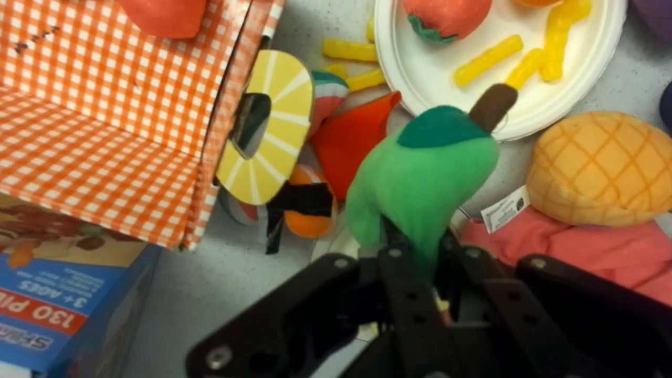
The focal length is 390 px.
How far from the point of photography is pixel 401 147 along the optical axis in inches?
5.88

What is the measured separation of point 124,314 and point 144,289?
0.048 metres

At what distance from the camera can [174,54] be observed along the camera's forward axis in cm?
27.0

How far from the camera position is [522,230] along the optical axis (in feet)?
0.997

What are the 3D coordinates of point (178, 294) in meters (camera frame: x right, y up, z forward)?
(-0.144, -0.095, 0.350)

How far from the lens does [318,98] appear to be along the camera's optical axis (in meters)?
0.239

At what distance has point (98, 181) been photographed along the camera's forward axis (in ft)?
0.758

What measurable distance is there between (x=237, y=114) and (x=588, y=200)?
23.0 centimetres

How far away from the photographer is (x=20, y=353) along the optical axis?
0.552ft

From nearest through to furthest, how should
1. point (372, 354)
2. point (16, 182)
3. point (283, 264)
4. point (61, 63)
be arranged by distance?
point (372, 354), point (16, 182), point (61, 63), point (283, 264)

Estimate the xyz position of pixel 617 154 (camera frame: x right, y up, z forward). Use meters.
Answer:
(0.181, 0.023, 0.250)

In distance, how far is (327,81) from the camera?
0.788ft

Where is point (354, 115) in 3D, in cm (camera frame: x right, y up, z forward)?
(1.1, 5.0, 26.0)

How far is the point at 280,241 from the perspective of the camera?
33.6 cm

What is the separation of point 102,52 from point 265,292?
23.0 cm

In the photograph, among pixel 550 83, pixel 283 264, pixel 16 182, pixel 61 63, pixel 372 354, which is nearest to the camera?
pixel 372 354

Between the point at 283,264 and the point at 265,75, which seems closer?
the point at 265,75

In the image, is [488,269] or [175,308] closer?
[488,269]

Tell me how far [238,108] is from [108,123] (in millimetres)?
147

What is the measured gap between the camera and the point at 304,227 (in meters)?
0.263

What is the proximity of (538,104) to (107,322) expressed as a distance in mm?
333

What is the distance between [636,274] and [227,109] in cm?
30.3

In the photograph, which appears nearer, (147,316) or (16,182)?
(16,182)
